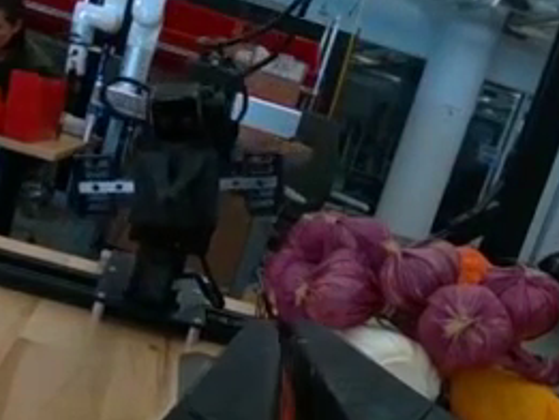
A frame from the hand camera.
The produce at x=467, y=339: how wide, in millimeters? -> 50 mm
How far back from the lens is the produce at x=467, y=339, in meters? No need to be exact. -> 0.38 m
